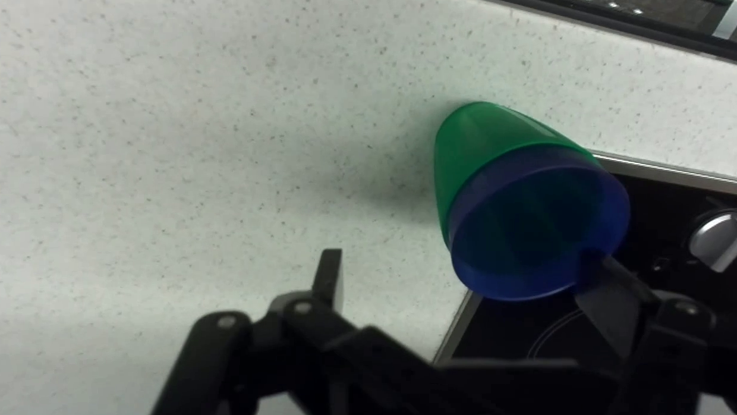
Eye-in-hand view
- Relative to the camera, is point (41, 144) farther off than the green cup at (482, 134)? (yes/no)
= yes
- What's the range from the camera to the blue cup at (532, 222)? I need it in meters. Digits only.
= 0.227
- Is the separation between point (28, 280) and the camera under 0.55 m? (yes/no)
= yes
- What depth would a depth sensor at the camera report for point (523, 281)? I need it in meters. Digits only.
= 0.219
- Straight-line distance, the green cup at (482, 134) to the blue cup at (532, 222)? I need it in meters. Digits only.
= 0.058
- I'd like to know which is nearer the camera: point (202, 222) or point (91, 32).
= point (91, 32)
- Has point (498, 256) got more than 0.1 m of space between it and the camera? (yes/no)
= yes
